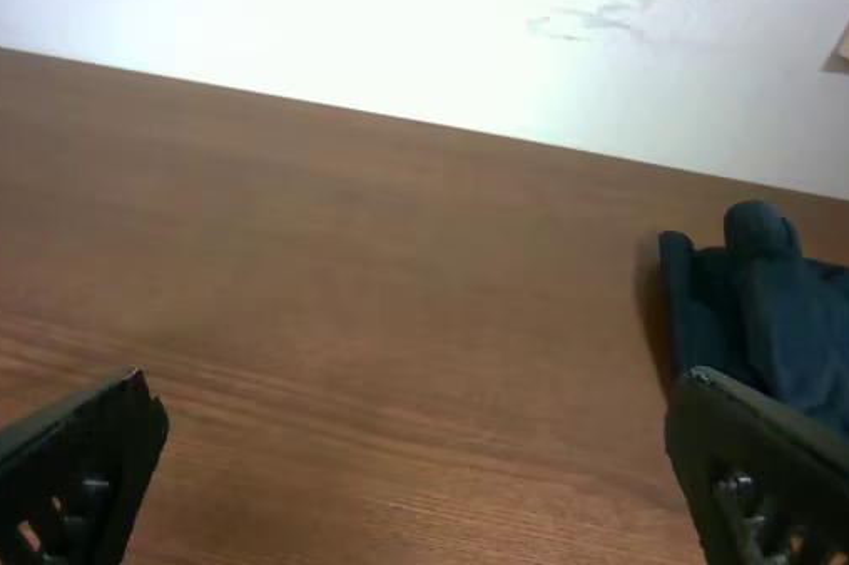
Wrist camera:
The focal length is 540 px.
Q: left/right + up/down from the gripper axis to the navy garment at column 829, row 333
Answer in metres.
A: 0.231 m right, then 0.088 m down
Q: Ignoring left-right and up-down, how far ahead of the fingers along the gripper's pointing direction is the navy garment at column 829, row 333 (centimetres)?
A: about 18.5 cm
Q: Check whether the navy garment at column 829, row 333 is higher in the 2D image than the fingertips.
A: yes
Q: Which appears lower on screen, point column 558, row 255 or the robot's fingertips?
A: the robot's fingertips
